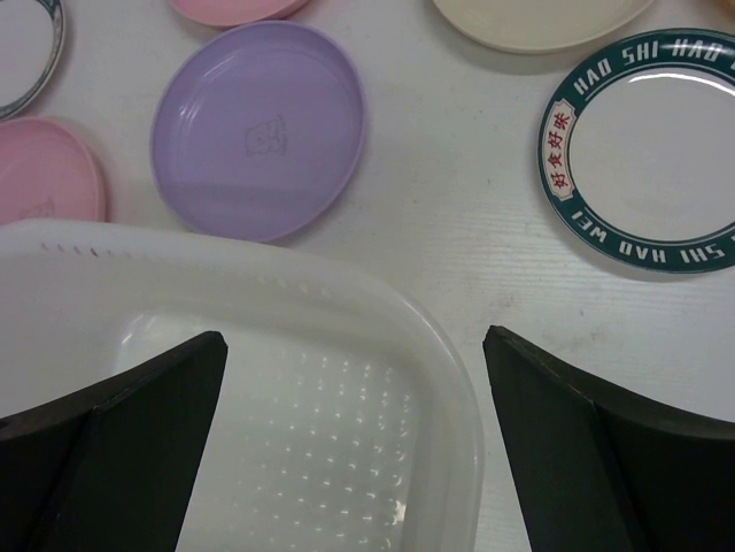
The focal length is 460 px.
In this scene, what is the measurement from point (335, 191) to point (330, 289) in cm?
17.1

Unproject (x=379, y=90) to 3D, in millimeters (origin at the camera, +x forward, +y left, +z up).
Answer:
(387, -8, 161)

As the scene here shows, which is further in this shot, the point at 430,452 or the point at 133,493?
the point at 430,452

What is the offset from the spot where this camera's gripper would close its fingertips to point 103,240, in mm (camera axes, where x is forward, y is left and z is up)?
(99, 141, 40)

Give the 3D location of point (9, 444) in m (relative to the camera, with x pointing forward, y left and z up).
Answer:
(0.062, 0.050, -0.023)

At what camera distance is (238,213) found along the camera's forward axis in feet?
1.30

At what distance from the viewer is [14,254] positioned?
0.863 feet

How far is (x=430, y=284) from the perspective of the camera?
355mm

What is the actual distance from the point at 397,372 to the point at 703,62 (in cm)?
31.7

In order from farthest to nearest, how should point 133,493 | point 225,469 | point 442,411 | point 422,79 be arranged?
point 422,79 → point 225,469 → point 442,411 → point 133,493

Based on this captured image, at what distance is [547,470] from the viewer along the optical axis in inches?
3.85

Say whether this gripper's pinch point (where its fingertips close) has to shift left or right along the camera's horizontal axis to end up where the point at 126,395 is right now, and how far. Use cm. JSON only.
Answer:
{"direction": "left", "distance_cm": 4.4}

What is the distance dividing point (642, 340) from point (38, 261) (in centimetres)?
39.7

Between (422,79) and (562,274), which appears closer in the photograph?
(562,274)

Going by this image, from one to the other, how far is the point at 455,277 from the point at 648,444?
0.29 m

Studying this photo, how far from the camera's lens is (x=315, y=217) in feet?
1.24

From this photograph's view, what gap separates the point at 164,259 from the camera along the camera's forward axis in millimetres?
239

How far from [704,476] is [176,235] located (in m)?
0.24

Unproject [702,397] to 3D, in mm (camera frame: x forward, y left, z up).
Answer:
(304, -225, -80)

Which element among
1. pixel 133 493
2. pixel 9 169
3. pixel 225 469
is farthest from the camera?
pixel 9 169

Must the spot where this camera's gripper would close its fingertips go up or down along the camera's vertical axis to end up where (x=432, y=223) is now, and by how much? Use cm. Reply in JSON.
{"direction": "up", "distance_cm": 6.3}

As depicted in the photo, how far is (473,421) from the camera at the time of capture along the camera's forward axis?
19.8cm

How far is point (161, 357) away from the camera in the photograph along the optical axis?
0.383ft

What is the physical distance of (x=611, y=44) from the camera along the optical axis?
1.097 feet

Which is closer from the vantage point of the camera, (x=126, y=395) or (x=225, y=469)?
(x=126, y=395)

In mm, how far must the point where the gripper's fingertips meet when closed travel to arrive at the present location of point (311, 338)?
221

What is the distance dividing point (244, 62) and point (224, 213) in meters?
0.14
